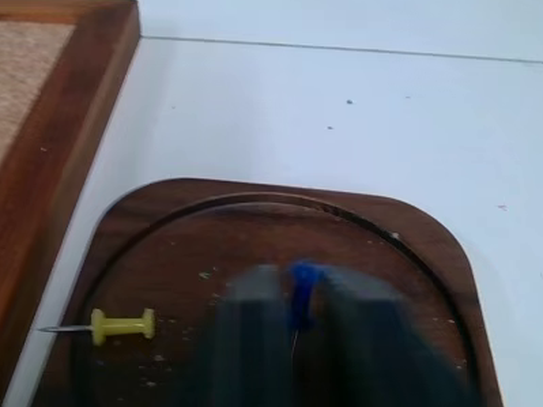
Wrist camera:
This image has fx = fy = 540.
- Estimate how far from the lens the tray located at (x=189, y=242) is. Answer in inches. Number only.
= 5.2
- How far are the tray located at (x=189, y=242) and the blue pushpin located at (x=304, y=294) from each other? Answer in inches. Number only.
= 1.5
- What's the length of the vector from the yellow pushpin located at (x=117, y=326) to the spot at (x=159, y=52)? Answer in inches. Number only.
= 4.9
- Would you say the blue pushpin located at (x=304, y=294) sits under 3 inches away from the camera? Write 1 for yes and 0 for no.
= 0
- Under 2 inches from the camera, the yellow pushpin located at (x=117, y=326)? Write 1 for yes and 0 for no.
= 0
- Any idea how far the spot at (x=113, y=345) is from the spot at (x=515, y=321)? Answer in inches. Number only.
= 3.7
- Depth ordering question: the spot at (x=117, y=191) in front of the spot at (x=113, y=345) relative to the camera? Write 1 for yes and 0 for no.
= 0
